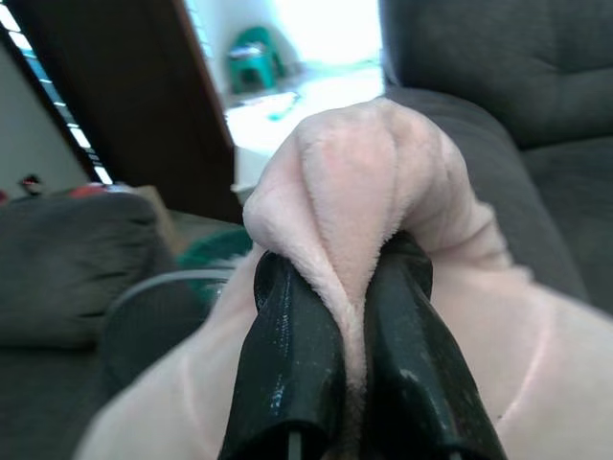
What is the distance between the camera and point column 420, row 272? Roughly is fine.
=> Roughly 7 cm from the viewpoint.
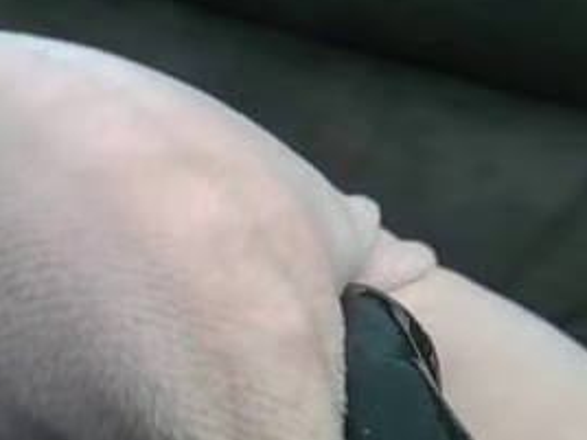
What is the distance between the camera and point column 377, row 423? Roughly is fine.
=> Roughly 6 cm from the viewpoint.
